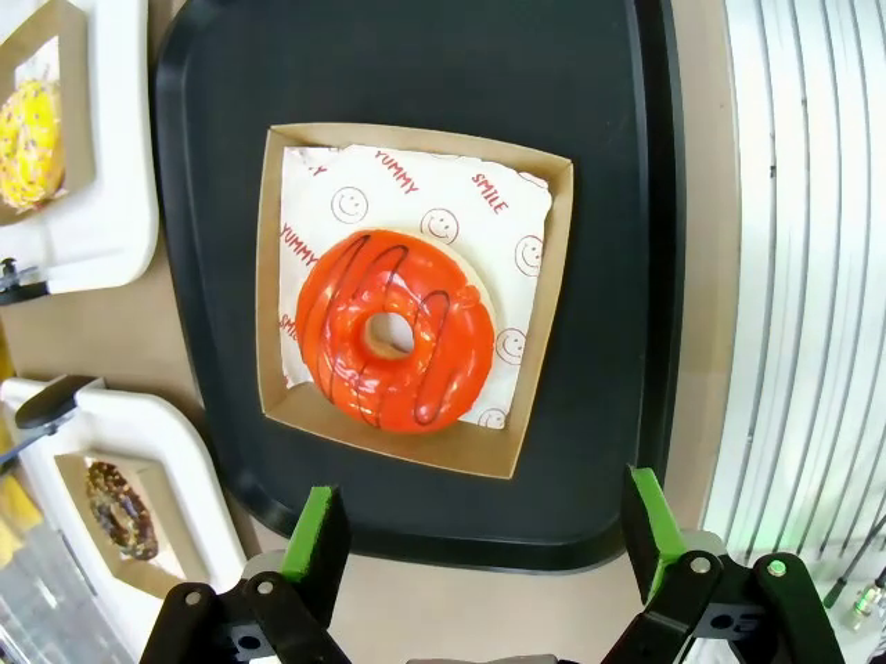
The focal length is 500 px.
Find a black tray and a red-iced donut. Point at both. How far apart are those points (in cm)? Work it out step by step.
Black tray: pixel (571, 79), depth: about 19.7 cm
Red-iced donut: pixel (374, 273), depth: about 20.8 cm
Offset in the image plane: about 12.2 cm
Depth offset = 20.8 - 19.7 = 1.1 cm
Total distance = sqrt(offset in the image plane^2 + depth offset^2) = sqrt(12.2^2 + 1.1^2) = 12.2 cm
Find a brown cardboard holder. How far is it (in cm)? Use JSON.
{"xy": [146, 476], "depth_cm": 31.8}
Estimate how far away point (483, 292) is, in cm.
22.0
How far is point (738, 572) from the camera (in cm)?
8.3
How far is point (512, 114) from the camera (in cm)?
20.8
